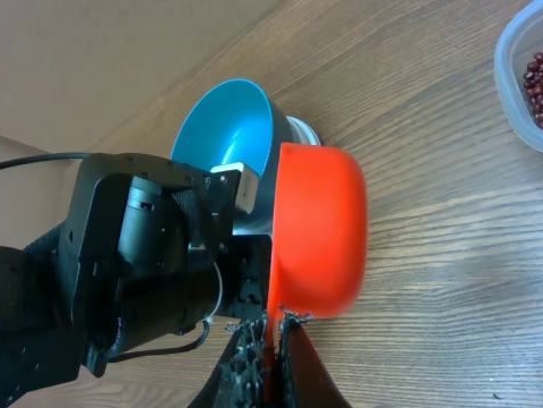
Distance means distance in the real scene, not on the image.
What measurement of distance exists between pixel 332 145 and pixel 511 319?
0.787ft

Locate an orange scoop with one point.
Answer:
[316,231]

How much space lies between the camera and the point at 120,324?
21.4 cm

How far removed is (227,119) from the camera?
1.478 ft

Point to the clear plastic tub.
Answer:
(537, 125)

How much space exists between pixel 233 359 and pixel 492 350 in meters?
0.271

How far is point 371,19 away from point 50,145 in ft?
2.711

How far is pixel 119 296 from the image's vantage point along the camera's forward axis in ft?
0.700

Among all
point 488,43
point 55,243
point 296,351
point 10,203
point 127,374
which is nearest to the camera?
point 296,351

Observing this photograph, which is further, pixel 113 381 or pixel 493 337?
pixel 113 381

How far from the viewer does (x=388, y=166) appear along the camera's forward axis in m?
0.361

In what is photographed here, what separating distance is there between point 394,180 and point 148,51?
1.643 feet

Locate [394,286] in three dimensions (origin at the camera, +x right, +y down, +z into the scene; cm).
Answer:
(11.0, 7.4, 32.7)

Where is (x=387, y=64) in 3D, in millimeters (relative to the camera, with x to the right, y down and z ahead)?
(125, -151, 392)

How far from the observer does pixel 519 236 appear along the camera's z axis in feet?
0.891

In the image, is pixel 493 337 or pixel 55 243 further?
pixel 493 337

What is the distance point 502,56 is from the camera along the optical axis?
0.791ft

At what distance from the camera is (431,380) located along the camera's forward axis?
0.288 meters

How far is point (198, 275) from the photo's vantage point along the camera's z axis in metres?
0.265
